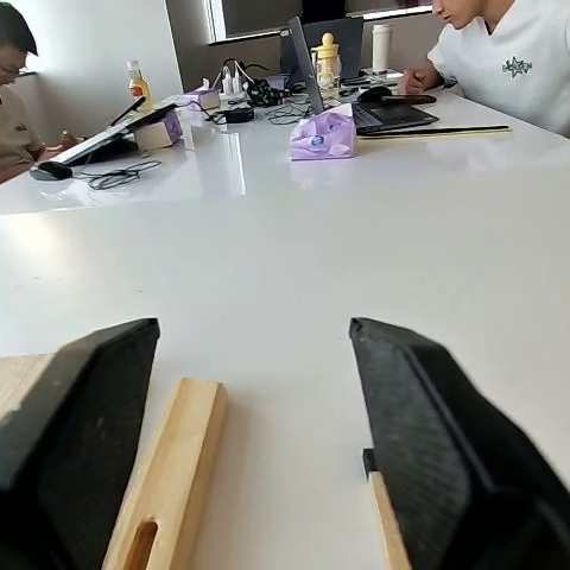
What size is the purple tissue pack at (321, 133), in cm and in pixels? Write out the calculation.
Physical size ≈ 12.2 cm
Edges: (291, 135), (355, 131)
Size in the image = √((355 - 291)² + (135 - 131)²) = 64 px
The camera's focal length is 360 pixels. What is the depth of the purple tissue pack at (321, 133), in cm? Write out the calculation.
Depth = focal length × physical size / size in the image = 360 × 12.2 / 64 = 68.6 cm
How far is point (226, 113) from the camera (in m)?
1.114
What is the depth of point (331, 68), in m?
1.152
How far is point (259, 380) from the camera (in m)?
0.263
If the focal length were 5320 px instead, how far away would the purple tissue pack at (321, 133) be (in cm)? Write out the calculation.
Depth = focal length × physical size / size in the image = 5320 × 12.2 / 64 = 1014.1 cm
